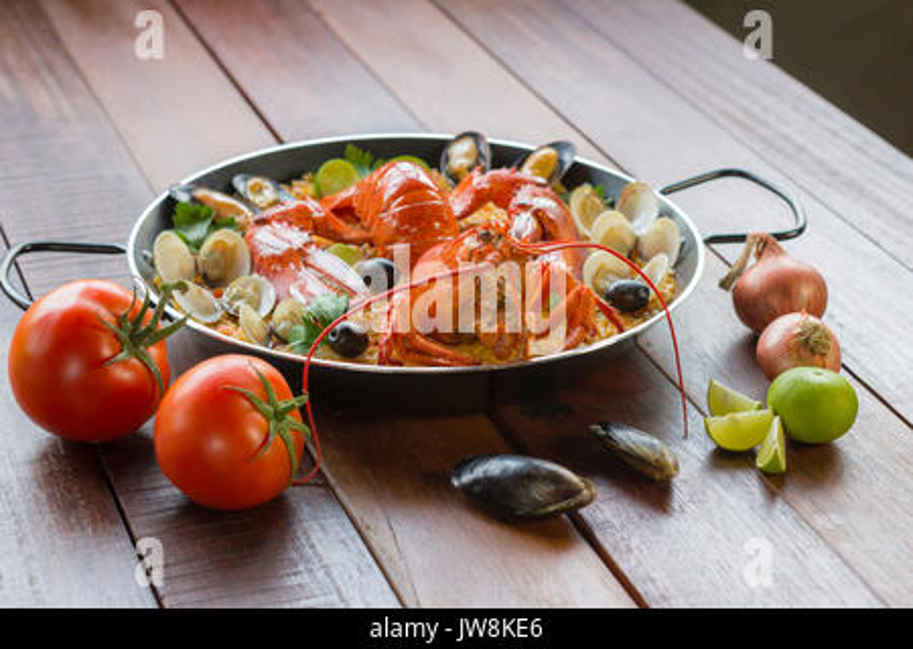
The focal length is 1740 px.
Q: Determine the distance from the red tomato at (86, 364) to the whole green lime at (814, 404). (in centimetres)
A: ~34.5 centimetres
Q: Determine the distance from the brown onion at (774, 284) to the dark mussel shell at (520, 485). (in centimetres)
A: ~20.9 centimetres
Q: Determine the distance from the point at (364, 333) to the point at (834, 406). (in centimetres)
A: ~23.1 centimetres
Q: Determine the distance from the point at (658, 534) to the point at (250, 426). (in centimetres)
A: ~19.3 centimetres
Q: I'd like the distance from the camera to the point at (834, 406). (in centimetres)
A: ~83.6 centimetres
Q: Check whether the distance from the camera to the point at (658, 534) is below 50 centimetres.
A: no
